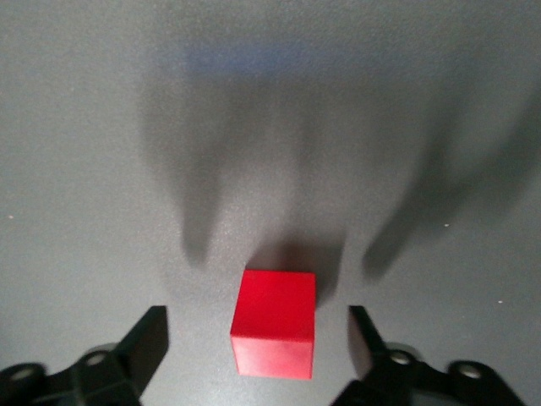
[request] the cube located at <275, 333>, width
Round it. Tell me briefly.
[reply] Looks like 3 centimetres.
